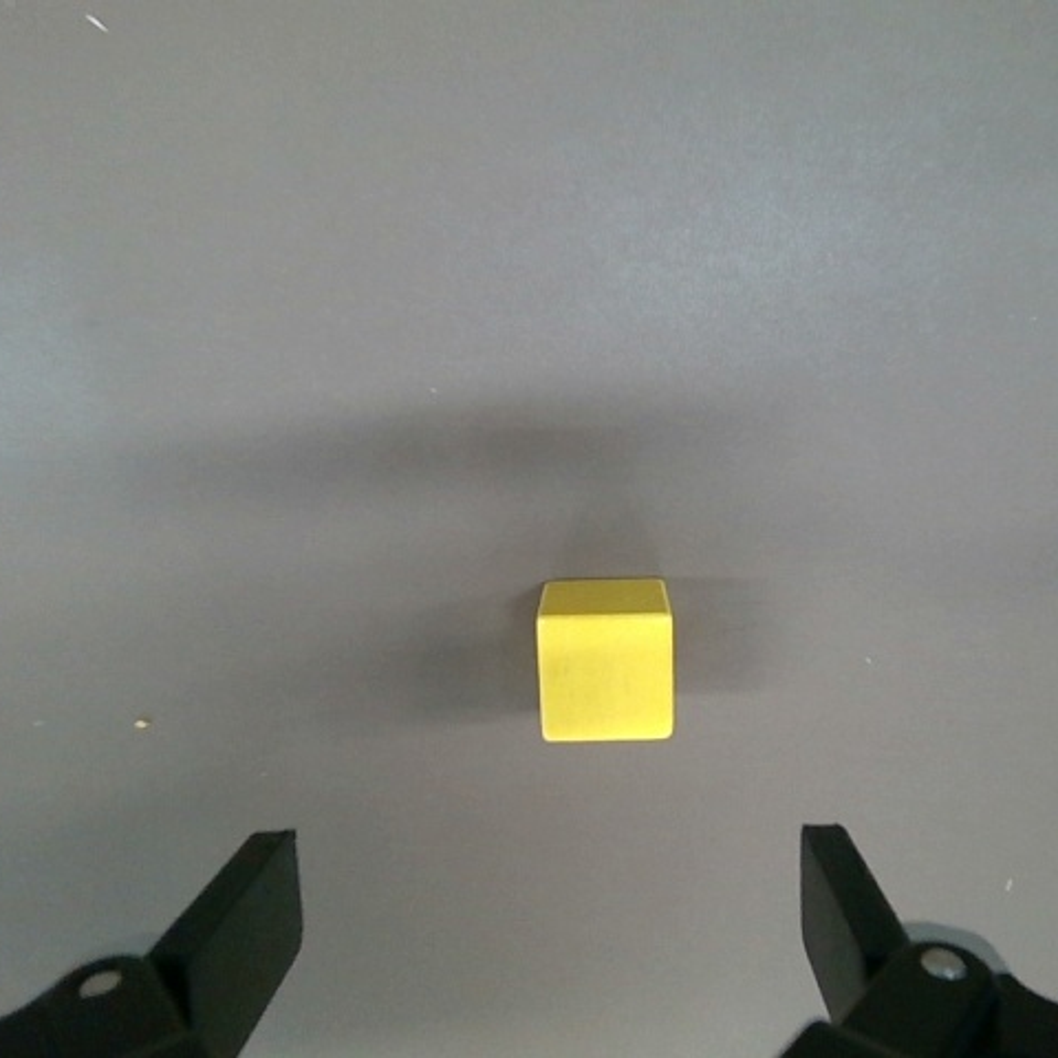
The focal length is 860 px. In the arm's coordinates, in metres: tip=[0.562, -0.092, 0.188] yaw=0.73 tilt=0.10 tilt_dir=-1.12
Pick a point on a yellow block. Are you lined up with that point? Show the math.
Yellow block: at (605, 662)
Going straight down, the gripper lands at: (583, 615)
Gap right in the picture ≈ 0.008 m
Gap up in the picture ≈ -0.017 m
Picture right, in the arm's axes = (cos(yaw), sin(yaw)) = (cos(0.73), sin(0.73)) = (0.745, 0.667)
Picture up, in the arm's axes = (-sin(yaw), cos(yaw)) = (-0.667, 0.745)
Move = gap right · picture right + gap up · picture up = 0.008 · (0.745, 0.667) + (-0.017) · (-0.667, 0.745) = (0.017, -0.007) m
Target = tip + move = (0.562, -0.092) + (0.017, -0.007) = (0.579, -0.099) m
Distance to move = √(0.017² + (-0.007)²) = 0.018 m
Lined up (within 0.02 m)? 0.018 < 0.02, so yes
